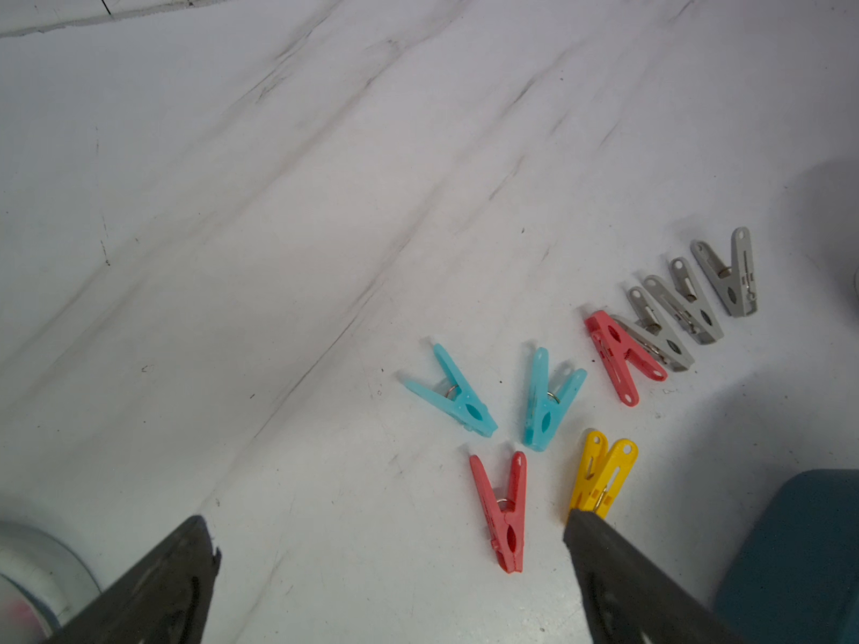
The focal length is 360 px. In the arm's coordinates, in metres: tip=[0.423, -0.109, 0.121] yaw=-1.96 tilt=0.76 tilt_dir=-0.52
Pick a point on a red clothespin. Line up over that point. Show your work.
Red clothespin: at (504, 513)
Spot straight below the gripper: (357, 480)
Gap right in the picture ≈ 0.078 m
Gap up in the picture ≈ -0.016 m
Picture right, in the arm's axes = (cos(yaw), sin(yaw)) = (cos(-1.96), sin(-1.96)) = (-0.379, -0.925)
Picture up, in the arm's axes = (-sin(yaw), cos(yaw)) = (0.925, -0.379)
Move = gap right × picture right + gap up × picture up = 0.078 × (-0.379, -0.925) + (-0.016) × (0.925, -0.379) = (-0.044, -0.066) m
Goal = tip + move = (0.423, -0.109) + (-0.044, -0.066) = (0.379, -0.175) m
Length of the move = √((-0.044)² + (-0.066)²) = 0.079 m
Lined up before moving (within 0.02 m)? 0.079 ≥ 0.02, so no
